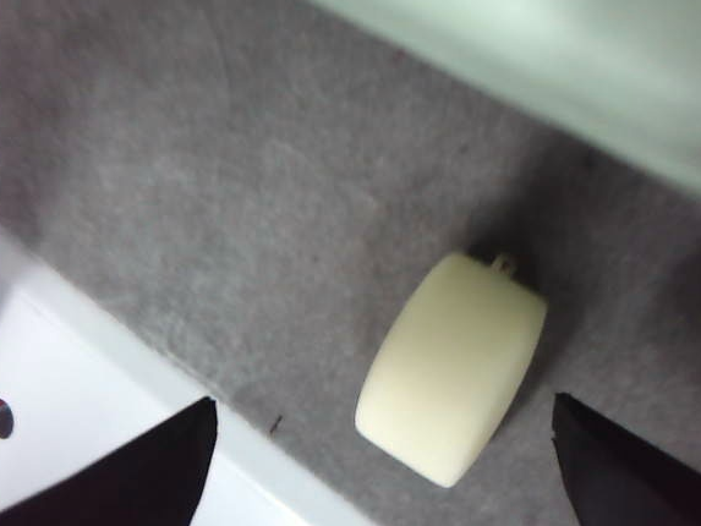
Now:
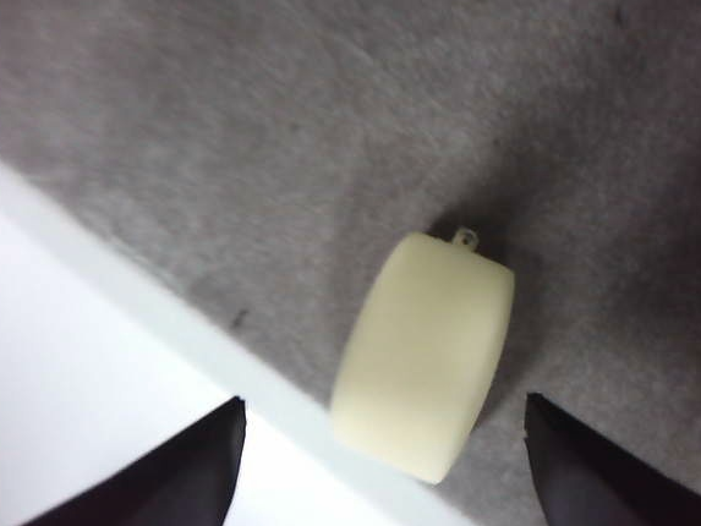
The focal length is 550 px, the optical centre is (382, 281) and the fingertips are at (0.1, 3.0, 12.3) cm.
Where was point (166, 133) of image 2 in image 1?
[210, 265]
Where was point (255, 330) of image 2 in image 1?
[290, 435]
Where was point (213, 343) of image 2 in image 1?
[253, 444]
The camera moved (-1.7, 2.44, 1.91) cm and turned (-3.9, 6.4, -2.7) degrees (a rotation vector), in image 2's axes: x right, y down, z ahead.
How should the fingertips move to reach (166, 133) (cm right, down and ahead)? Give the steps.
In image 1: (210, 265)
Lens distortion: small
With the camera's turn undone = (210, 265) rotated by (3.9, -6.4, 2.7) degrees = (141, 216)
Disparity in y = 216 − 133 = 83 px
Pixels from centre = 216 − 281 = -65 px
Depth = (focal length × move down − pixels from centre × move ahead) ÷ disparity = (550 × 2.44 − (-65) × 1.91) ÷ 83 = (1342 − (-124.15)) ÷ 83 = 1466.15 ÷ 83 = 17.7 cm
Right of the camera = (x − centre x) × depth ÷ focal length = (166 − 382) × 17.7 ÷ 550 = -7.0 cm
Down from the camera = (y − centre y) × depth ÷ focal length = (133 − 281) × 17.7 ÷ 550 = -4.8 cm
Offset = (right, down, depth) − fingertips = (-7.0, -4.8, 17.7) − (0.1, 3.0, 12.3) = (-7.1, -7.8, 5.4) cm
Between the fingers? no
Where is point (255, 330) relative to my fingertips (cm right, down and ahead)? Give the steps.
In image 1: (290, 435)
Lens distortion: small
With the camera's turn undone = (290, 435) rotated by (3.9, -6.4, 2.7) degrees = (221, 393)
Disparity in y = 393 − 330 = 63 px
Pixels from centre = 393 − 281 = 112 px
Depth = (focal length × move down − pixels from centre × move ahead) ÷ disparity = (550 × 2.44 − 112 × 1.91) ÷ 63 = (1342 − 213.92) ÷ 63 = 1128.08 ÷ 63 = 17.9 cm
Right of the camera = (x − centre x) × depth ÷ focal length = (255 − 382) × 17.9 ÷ 550 = -4.1 cm
Down from the camera = (y − centre y) × depth ÷ focal length = (330 − 281) × 17.9 ÷ 550 = 1.6 cm
Offset = (right, down, depth) − fingertips = (-4.1, 1.6, 17.9) − (0.1, 3.0, 12.3) = (-4.2, -1.4, 5.6) cm
Between the fingers? no
